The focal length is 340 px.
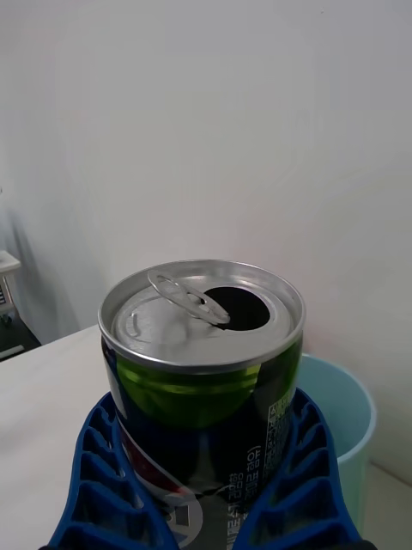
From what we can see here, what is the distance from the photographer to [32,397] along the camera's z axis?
0.731 meters

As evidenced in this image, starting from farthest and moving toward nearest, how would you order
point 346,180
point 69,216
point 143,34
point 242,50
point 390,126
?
1. point 69,216
2. point 143,34
3. point 242,50
4. point 346,180
5. point 390,126

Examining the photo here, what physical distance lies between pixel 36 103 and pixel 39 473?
107.9cm

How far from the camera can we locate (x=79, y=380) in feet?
2.543

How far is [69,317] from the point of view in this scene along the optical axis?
161.9cm

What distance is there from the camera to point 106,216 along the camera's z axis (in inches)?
37.06

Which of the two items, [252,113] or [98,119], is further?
[98,119]

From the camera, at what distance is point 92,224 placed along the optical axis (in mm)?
1034

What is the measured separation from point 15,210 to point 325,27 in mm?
1864

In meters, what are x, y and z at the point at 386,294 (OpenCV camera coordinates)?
(0.217, 0.020, 0.395)

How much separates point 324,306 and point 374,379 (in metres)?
0.115

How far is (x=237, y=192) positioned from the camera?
1.731 feet

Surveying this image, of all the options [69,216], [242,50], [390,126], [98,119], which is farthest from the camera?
[69,216]

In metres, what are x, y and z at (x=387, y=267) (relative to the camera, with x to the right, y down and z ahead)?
(0.213, -0.011, 0.386)

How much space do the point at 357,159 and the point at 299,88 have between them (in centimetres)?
11.3

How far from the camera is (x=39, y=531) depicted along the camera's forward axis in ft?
1.464

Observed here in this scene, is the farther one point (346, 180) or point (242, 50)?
point (242, 50)

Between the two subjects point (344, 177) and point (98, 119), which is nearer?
point (344, 177)

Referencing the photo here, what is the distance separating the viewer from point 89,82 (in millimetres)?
778

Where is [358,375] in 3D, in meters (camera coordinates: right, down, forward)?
(0.215, 0.134, 0.461)

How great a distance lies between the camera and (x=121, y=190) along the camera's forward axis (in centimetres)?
81.9

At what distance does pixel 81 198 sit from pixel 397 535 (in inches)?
40.81

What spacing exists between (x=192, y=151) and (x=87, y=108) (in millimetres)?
423
